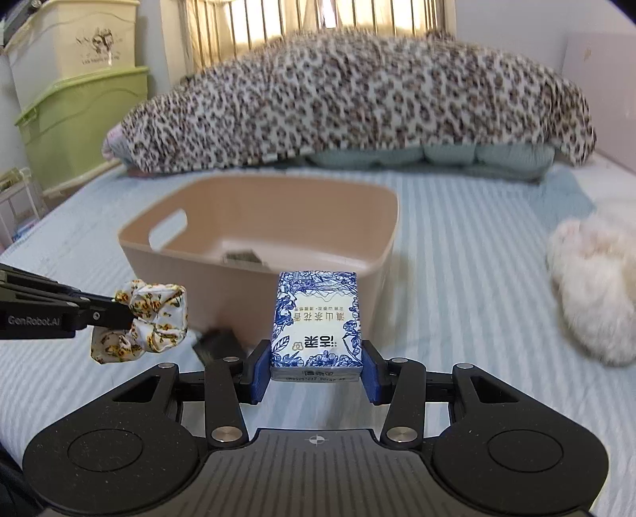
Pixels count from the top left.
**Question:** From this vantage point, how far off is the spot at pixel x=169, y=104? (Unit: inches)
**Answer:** 29.3 in from the camera.

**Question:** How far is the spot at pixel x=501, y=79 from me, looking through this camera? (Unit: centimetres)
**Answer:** Close to 48.3 cm.

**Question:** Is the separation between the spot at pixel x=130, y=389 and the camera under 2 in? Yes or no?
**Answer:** no

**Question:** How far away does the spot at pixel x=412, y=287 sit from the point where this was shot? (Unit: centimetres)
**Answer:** Around 35.7 cm.

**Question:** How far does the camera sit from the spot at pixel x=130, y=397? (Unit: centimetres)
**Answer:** Looks like 7.0 cm.

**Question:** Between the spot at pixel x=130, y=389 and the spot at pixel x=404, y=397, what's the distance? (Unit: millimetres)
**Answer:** They're about 79 mm apart.

